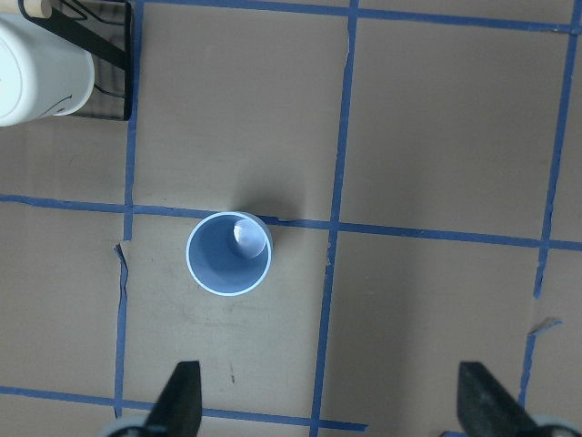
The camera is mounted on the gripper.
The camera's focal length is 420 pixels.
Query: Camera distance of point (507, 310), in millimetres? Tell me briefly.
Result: From the viewpoint of this photo, point (507, 310) is 487 millimetres away.
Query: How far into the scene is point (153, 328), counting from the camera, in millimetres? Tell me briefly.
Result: Along the camera's viewing axis, point (153, 328) is 502 millimetres out.
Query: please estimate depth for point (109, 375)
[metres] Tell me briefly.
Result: The camera sees point (109, 375) at a depth of 0.509 metres.
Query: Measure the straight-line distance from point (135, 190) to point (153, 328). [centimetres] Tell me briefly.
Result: The 3D distance between point (135, 190) and point (153, 328) comes to 16.4 centimetres.
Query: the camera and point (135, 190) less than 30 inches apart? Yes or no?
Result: Yes.
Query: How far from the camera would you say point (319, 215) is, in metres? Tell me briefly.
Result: Looking through the camera, point (319, 215) is about 0.484 metres away.
